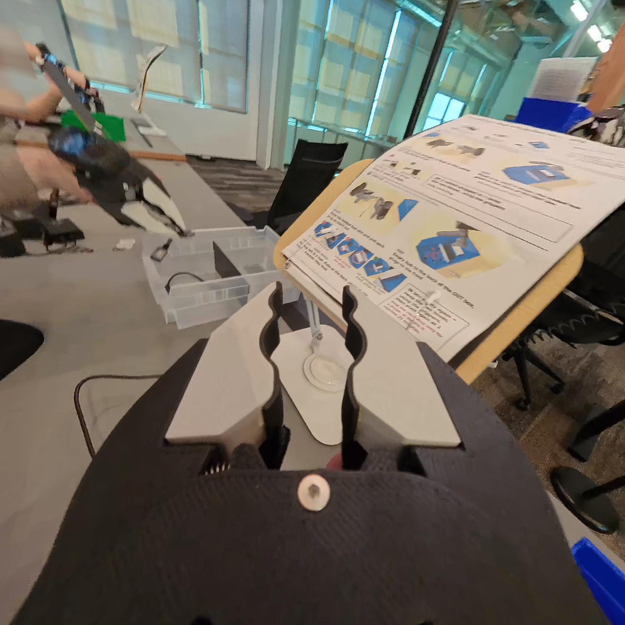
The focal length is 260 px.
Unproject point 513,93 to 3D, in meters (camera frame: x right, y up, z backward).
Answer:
(3.403, 3.712, -4.446)

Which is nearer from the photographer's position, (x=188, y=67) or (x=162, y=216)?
(x=162, y=216)

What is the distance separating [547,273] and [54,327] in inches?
27.15

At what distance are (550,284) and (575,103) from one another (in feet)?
4.288

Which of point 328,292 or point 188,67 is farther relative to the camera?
point 188,67

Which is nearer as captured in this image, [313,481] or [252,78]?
[313,481]

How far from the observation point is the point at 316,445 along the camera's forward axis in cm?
36.7

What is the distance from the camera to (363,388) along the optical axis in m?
0.075

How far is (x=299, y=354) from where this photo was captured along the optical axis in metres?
0.488

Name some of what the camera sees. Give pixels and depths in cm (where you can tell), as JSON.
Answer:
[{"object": "printed instruction sheet", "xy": [456, 229], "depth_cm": 31.5}, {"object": "bin", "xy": [203, 298], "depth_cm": 46.5}, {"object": "black cable", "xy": [167, 287]}]

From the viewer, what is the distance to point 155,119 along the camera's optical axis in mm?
3935

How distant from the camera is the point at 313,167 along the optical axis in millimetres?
1209

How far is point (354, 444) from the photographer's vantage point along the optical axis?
1.150 feet

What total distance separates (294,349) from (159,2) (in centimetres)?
532.1

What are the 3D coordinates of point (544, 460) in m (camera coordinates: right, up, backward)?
(1.115, -0.710, -1.258)

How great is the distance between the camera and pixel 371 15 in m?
4.595

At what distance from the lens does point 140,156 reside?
1.514 metres
